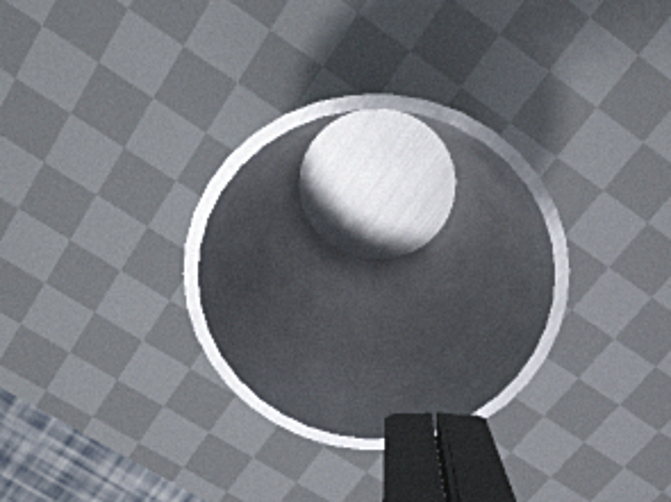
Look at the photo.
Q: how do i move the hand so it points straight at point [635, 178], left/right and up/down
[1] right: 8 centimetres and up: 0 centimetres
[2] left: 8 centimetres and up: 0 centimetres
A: 1
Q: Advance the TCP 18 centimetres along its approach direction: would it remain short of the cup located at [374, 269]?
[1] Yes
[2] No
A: 2
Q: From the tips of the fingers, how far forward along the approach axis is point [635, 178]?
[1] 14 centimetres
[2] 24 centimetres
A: 1
